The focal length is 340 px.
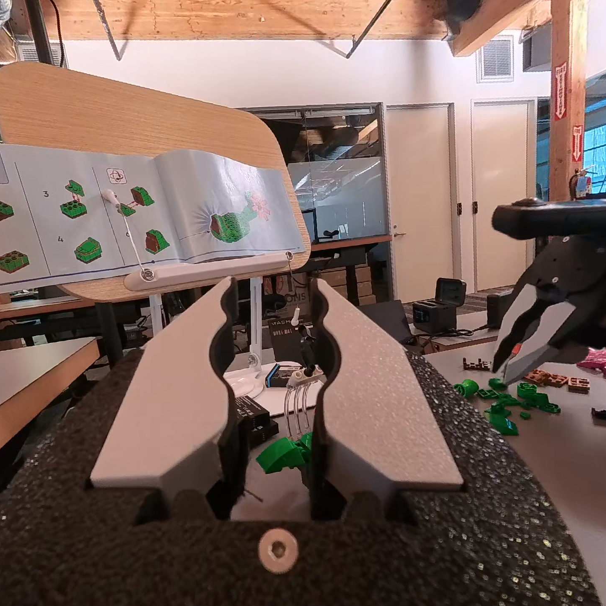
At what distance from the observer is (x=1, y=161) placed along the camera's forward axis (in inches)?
10.43

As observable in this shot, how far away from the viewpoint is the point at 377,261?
446.2cm

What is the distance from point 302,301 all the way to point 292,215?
392.7 cm

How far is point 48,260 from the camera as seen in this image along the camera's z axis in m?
0.27

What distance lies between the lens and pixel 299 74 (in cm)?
383.0

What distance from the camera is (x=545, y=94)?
15.793 feet

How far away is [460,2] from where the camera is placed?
3870mm

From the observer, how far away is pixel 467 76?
14.648ft

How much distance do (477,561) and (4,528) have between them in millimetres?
75

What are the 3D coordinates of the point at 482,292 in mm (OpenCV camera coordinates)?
(2396, -119, 4876)

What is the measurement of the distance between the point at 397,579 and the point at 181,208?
0.37 m

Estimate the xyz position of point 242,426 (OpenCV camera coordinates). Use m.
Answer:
(-0.057, 0.113, 0.299)

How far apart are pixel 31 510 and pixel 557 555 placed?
0.09m

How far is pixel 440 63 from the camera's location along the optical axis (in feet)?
14.21

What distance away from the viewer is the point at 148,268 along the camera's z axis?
1.005 feet

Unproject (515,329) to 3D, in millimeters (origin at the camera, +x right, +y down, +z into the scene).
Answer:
(223, 30, 382)

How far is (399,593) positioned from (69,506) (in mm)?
54
